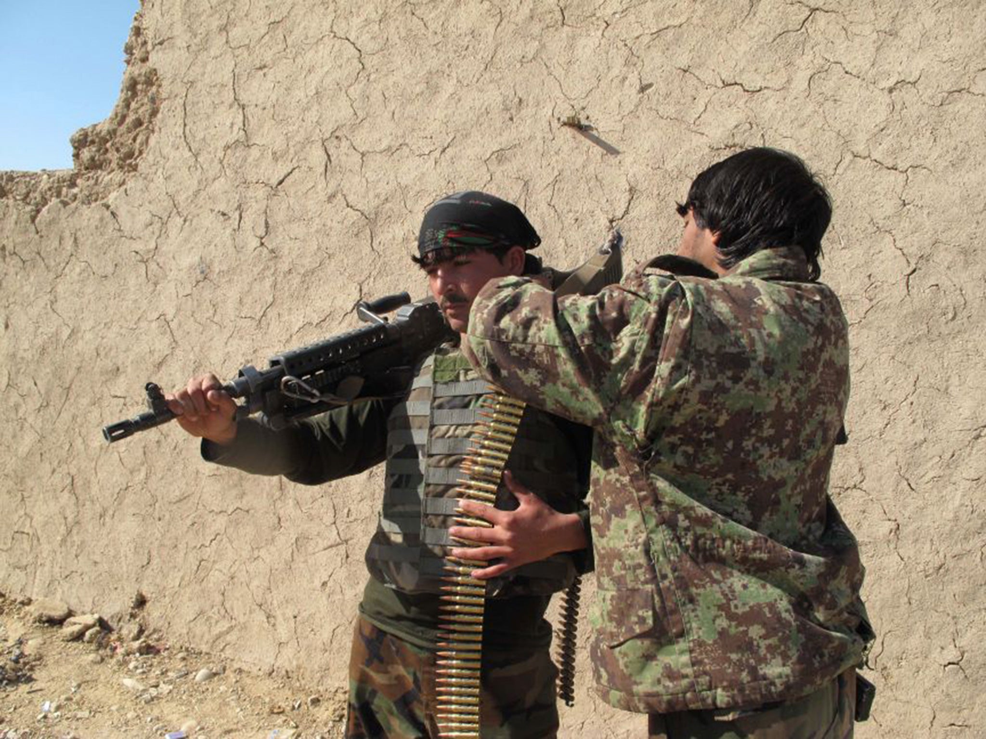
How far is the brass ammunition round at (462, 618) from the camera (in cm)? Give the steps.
Edge pixels: (438, 618), (484, 618)
Actual size: about 10.1 cm
Size in the image = 484 - 438 = 46 px
Focal length: about 930 px
Distance = focal length * actual size / size in the image = 930 * 10.1 / 46 = 204.2 cm
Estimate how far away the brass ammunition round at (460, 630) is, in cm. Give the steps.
Edge pixels: (437, 630), (483, 631)
Actual size: about 10.2 cm
Size in the image = sqrt((483 - 437)^2 + (631 - 630)^2) = 46 px
Distance = focal length * actual size / size in the image = 930 * 10.2 / 46 = 206.2 cm
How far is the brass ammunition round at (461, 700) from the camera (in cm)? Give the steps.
Edge pixels: (438, 703), (480, 700)
Actual size: about 9.1 cm
Size in the image = sqrt((480 - 438)^2 + (703 - 700)^2) = 42 px
Distance = focal length * actual size / size in the image = 930 * 9.1 / 42 = 201.5 cm
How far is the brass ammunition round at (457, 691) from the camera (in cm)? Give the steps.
Edge pixels: (434, 691), (480, 690)
Actual size: about 9.9 cm
Size in the image = sqrt((480 - 434)^2 + (691 - 690)^2) = 46 px
Distance = focal length * actual size / size in the image = 930 * 9.9 / 46 = 200.2 cm
